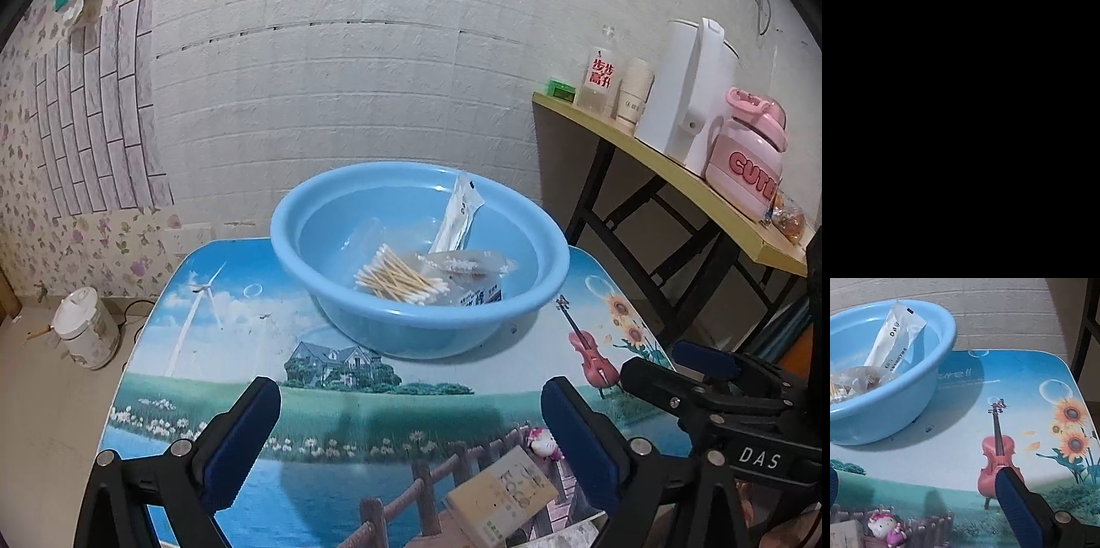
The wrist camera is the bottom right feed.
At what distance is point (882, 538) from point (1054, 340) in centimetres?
75.3

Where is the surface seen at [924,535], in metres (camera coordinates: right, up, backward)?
(-0.031, -0.109, -0.185)

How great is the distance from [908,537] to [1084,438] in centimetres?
21.7

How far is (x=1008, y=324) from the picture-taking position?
698mm

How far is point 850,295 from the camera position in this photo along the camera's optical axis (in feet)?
2.020

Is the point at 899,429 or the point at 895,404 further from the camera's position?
the point at 899,429

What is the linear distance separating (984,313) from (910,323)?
0.444 m

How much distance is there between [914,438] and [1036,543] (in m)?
0.207

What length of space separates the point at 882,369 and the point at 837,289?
22.31 inches

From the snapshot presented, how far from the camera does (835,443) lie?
24.2 cm

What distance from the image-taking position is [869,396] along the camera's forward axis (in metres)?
0.167

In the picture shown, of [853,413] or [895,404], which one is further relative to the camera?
[895,404]

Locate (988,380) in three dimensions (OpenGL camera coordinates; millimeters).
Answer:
(34, 45, -327)

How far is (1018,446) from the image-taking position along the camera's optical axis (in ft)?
0.824

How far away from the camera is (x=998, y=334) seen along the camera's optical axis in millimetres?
727

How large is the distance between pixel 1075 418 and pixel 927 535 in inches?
8.53

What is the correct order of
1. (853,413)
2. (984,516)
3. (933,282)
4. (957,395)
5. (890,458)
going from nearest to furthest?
(853,413) → (984,516) → (890,458) → (957,395) → (933,282)

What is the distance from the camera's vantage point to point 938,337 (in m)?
0.281

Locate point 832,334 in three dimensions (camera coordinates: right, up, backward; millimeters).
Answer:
(-208, 128, -317)

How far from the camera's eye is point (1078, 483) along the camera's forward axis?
214 mm

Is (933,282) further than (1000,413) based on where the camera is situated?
Yes

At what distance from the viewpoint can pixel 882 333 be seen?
27.0cm

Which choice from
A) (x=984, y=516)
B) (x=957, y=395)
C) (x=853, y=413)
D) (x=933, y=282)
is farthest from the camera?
(x=933, y=282)
